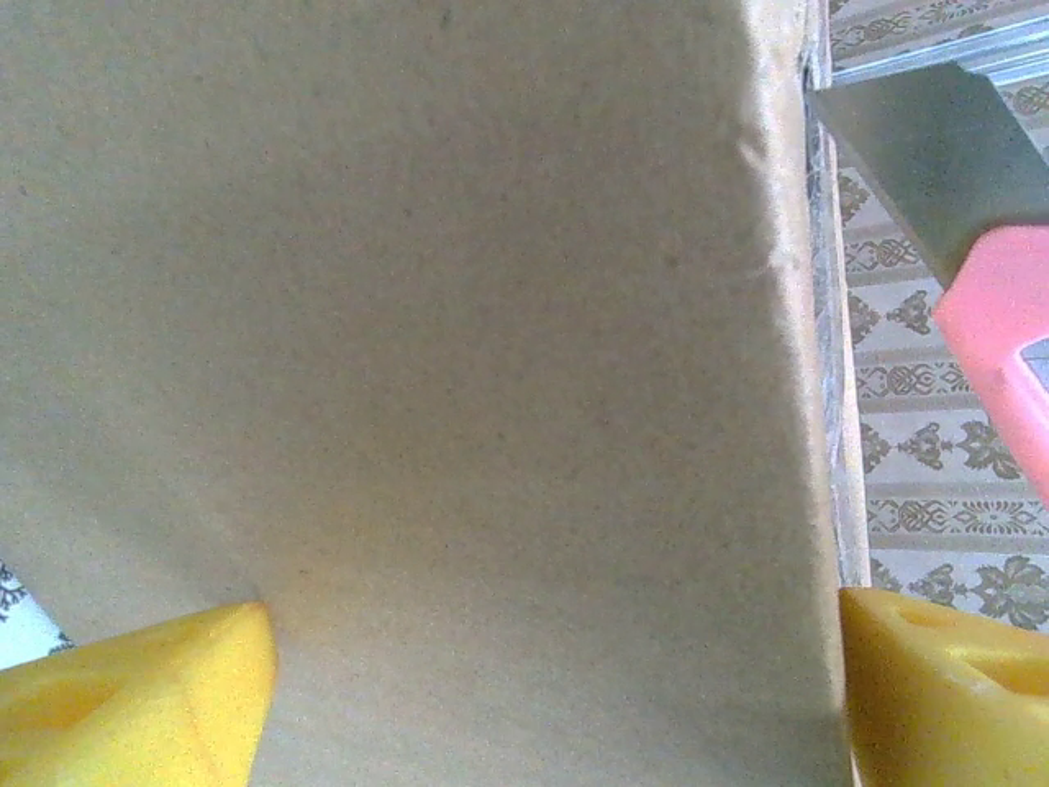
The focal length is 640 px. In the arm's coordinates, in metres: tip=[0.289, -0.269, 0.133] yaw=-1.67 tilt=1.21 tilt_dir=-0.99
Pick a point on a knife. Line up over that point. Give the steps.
Knife: at (1003, 320)
Where the gripper would land: (542, 628)
Error right in the image: about 0.020 m
Error up in the image: about 0.043 m
Image right, in the arm's axes = (cos(yaw), sin(yaw)) = (cos(-1.67), sin(-1.67)) = (-0.099, -0.995)
Image up, in the arm's axes = (-sin(yaw), cos(yaw)) = (0.995, -0.099)
Move = error right * image right + error up * image up = 0.020 * (-0.099, -0.995) + 0.043 * (0.995, -0.099) = (0.041, -0.024) m
Goal = tip + move = (0.289, -0.269) + (0.041, -0.024) = (0.330, -0.293) m
Distance to move = sqrt(0.041^2 + (-0.024)^2) = 0.048 m
Already lined up (within 0.02 m)? 0.048 >= 0.02, so no
